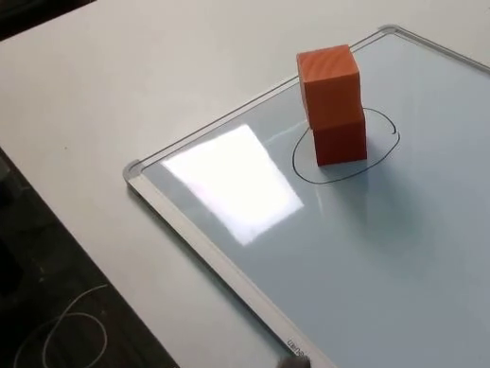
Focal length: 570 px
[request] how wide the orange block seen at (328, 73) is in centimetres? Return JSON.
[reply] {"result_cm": 5.2}
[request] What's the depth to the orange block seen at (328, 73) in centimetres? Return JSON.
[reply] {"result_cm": 50.4}
